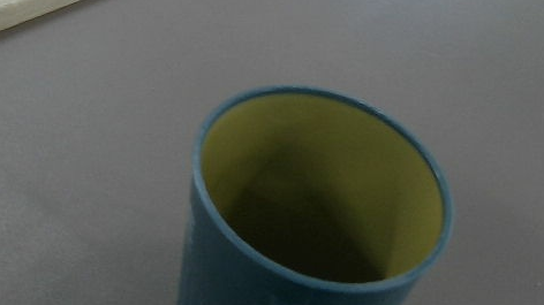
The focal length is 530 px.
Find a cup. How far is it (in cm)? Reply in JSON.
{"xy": [320, 218], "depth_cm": 21.7}
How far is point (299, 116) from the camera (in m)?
0.20
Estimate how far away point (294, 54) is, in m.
0.39
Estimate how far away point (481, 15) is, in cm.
48.9
